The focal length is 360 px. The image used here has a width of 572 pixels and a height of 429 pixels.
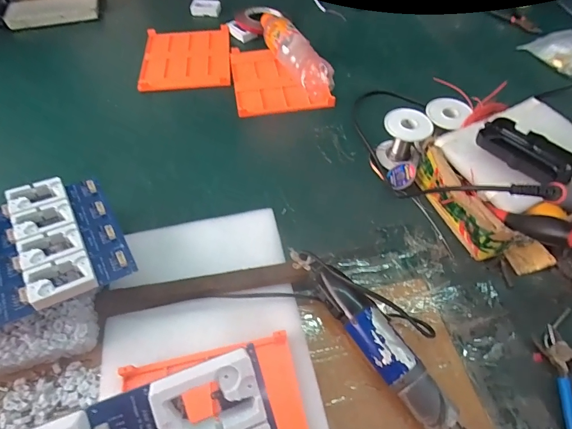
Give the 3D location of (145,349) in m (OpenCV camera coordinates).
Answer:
(-0.148, 0.141, 0.381)

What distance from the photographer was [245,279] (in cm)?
42.1

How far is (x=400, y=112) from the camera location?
1.706 ft

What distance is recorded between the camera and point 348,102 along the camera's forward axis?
2.063 ft

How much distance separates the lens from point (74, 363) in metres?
0.38

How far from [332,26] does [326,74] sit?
0.24 metres

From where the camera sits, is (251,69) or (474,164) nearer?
(474,164)

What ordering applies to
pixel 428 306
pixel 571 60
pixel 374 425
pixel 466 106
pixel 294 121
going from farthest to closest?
pixel 571 60 > pixel 294 121 > pixel 466 106 > pixel 428 306 > pixel 374 425

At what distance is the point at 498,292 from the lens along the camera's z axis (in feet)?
1.42

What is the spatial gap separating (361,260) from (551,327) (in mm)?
214

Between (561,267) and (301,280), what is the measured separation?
312 mm

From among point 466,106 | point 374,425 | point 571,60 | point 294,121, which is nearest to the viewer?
point 374,425

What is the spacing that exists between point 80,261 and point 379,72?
578 mm

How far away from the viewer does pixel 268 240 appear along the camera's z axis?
18.08 inches

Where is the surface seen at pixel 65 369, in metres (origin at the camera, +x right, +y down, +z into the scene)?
(-0.227, 0.160, 0.375)

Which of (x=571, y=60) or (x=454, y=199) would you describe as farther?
(x=571, y=60)

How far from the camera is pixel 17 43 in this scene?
763mm

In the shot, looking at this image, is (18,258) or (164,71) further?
(164,71)

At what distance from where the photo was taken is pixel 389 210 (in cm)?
49.8

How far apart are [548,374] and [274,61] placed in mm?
628

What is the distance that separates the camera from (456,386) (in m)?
0.37

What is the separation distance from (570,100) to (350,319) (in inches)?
22.18

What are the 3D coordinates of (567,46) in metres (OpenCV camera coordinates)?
(0.533, -0.319, 0.694)
